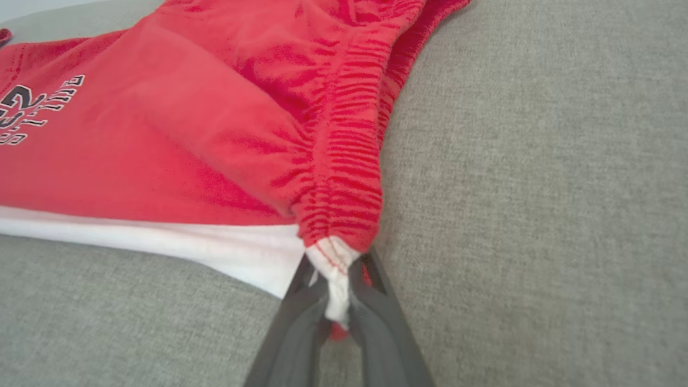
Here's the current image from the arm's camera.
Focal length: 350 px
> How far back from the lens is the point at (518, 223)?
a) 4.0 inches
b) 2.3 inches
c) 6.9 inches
a
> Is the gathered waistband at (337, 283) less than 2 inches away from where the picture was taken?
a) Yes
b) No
b
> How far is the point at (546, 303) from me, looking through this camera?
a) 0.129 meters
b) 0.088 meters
b
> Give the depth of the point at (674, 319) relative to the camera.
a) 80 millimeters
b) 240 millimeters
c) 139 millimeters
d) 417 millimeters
a
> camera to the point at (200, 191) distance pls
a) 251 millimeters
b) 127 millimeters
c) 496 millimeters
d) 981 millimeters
b
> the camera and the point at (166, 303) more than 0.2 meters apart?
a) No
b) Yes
a
